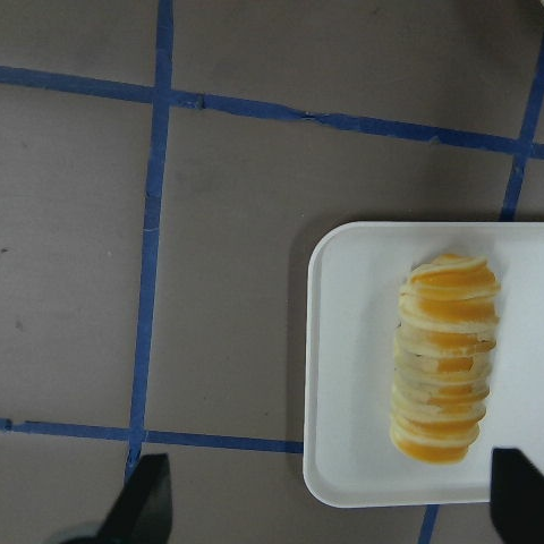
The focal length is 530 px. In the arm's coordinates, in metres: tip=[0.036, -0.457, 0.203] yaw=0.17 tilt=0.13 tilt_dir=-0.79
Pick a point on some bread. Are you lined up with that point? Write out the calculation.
Bread: pixel (445, 357)
Spot straight below the gripper: (283, 291)
Gap right in the picture ≈ 0.100 m
Gap up in the picture ≈ -0.036 m
Picture right, in the arm's axes = (cos(yaw), sin(yaw)) = (cos(0.17), sin(0.17)) = (0.986, 0.169)
Picture up, in the arm's axes = (-sin(yaw), cos(yaw)) = (-0.169, 0.986)
Move = gap right × picture right + gap up × picture up = 0.100 × (0.986, 0.169) + (-0.036) × (-0.169, 0.986) = (0.105, -0.019) m
Target = tip + move = (0.036, -0.457) + (0.105, -0.019) = (0.141, -0.476) m
Length of the move = √(0.105² + (-0.019)²) = 0.107 m
Lined up (within 0.02 m)? 0.107 ≥ 0.02, so no
